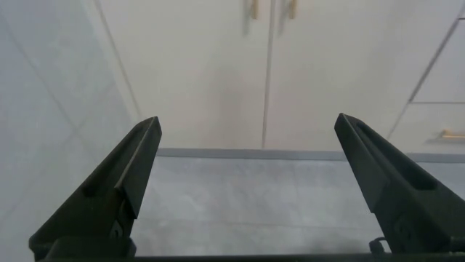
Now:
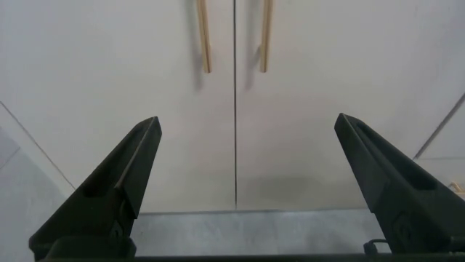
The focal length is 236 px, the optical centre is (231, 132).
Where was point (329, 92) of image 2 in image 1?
[337, 37]
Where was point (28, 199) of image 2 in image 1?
[119, 119]
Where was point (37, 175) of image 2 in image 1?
[124, 104]
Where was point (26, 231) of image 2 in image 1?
[117, 142]
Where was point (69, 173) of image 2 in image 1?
[146, 105]
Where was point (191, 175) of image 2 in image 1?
[233, 110]
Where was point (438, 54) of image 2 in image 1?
[415, 7]
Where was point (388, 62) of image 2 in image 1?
[378, 13]
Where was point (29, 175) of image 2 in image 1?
[121, 103]
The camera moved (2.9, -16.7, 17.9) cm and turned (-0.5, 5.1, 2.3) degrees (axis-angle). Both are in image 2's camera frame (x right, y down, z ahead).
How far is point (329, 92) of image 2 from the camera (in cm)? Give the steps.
Match in image 1: (337, 37)
Lens distortion: small
Corrected for the turn = (337, 37) rotated by (0.5, -5.1, -2.3) degrees = (309, 34)
Shift in y = 34 - 92 = -58 px
Pixels from centre = 34 - 132 = -98 px
Depth = (focal length * move down - pixels from centre * move ahead) / shift = (236 * (-16.7) - (-98) * 17.9) / (-58) = (-3941.2 - (-1754.2)) / (-58) = -2187 / (-58) = 37.7 cm
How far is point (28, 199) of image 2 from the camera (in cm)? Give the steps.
Match in image 1: (119, 119)
Lens distortion: too large to triangulate
Estimated depth ~ 47.9 cm
